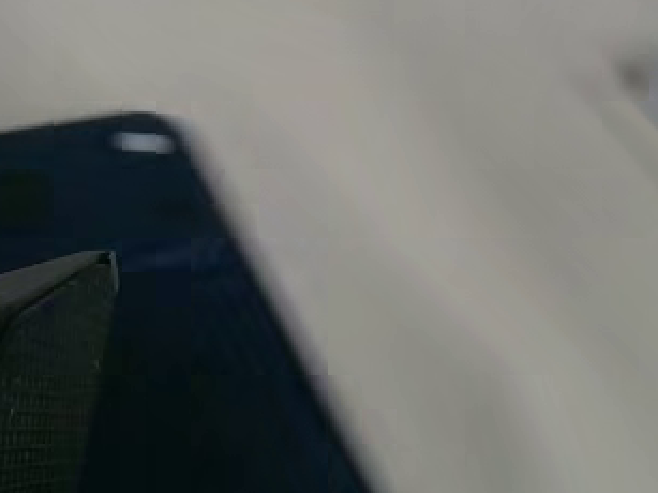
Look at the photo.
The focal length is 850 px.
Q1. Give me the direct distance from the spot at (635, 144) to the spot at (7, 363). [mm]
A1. 222 millimetres

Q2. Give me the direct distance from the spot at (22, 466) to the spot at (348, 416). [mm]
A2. 101 millimetres

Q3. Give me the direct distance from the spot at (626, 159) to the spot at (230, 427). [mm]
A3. 151 millimetres

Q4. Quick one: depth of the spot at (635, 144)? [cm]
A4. 25.4 centimetres

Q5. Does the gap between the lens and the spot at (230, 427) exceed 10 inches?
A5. no

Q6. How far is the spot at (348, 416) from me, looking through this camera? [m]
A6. 0.169 metres

